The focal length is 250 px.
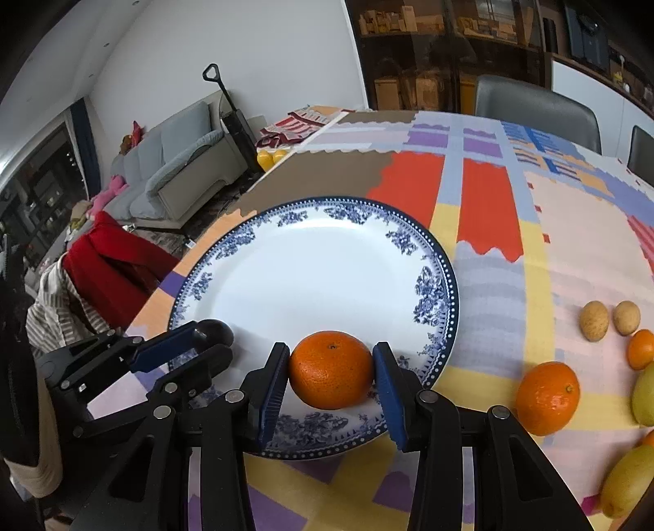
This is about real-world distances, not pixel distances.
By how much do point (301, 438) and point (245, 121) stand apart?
193.4 centimetres

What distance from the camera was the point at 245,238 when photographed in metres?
0.228

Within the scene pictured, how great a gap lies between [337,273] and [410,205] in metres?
0.106

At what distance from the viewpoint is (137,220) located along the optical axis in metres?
1.818

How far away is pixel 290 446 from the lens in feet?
0.354

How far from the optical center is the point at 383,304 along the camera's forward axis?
160 millimetres

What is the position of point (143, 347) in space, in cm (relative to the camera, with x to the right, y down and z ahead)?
(-11.5, 4.1, 12.0)

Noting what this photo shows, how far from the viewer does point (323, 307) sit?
0.557 ft

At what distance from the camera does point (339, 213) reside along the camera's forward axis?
221 mm

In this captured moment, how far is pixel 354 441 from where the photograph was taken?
10.4cm

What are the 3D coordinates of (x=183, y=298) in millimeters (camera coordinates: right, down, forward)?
(-127, 15, 191)

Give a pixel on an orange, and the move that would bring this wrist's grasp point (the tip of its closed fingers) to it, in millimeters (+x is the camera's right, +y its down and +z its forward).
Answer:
(332, 376), offset (0, 4, -26)

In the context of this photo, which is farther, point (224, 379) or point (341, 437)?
point (224, 379)

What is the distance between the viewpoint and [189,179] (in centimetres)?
144.8

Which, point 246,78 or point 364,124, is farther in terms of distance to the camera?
point 246,78

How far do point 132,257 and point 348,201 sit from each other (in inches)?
14.17

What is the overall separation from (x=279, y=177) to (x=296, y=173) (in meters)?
0.025

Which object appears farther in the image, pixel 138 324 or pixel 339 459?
pixel 138 324
